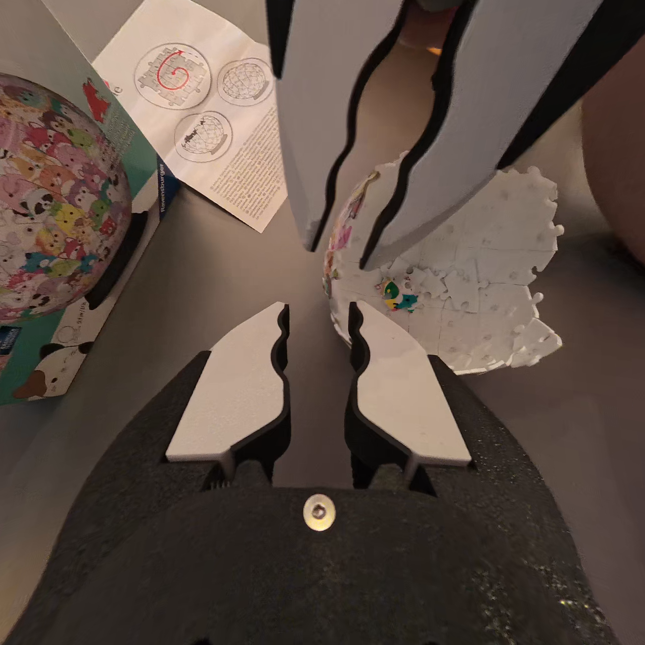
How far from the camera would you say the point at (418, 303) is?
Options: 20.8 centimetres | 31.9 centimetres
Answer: 20.8 centimetres
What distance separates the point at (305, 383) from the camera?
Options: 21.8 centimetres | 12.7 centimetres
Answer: 21.8 centimetres
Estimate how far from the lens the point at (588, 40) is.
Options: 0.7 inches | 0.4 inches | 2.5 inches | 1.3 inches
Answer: 2.5 inches
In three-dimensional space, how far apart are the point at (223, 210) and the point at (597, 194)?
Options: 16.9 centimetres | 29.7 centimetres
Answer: 29.7 centimetres
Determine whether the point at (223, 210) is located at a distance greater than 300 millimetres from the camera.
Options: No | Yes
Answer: No
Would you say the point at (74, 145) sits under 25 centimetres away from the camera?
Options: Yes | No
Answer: Yes
